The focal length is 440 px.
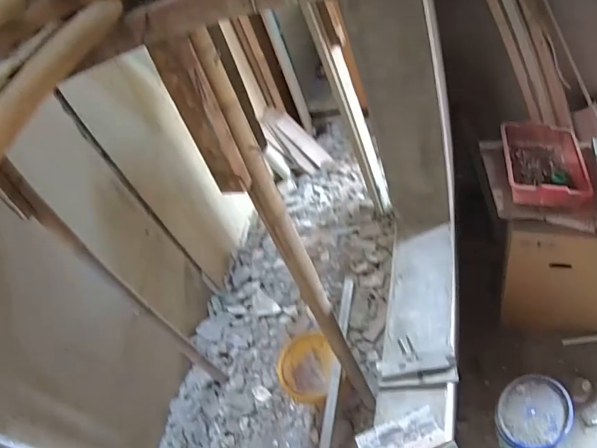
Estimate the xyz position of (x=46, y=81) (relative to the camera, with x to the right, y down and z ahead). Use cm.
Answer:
(-32.5, -19.9, 48.0)

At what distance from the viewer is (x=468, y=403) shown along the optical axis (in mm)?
1703

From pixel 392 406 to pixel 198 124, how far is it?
0.76 m

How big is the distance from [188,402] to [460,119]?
190.6cm

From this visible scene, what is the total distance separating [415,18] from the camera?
789 mm

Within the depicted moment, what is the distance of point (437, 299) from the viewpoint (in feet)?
3.64

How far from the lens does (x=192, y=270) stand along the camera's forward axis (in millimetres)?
2354

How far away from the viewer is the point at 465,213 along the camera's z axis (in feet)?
6.70

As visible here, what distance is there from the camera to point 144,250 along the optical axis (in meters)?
2.07

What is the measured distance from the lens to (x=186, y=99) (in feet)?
2.40

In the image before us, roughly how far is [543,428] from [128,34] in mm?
1665

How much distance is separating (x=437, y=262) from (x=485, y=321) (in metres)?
0.93

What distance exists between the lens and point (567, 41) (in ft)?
4.50

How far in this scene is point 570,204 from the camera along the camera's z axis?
129.4cm

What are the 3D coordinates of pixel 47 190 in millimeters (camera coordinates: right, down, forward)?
(-1084, -194, 1675)

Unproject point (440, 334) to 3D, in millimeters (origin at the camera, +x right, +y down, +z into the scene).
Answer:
(356, 271, 1038)
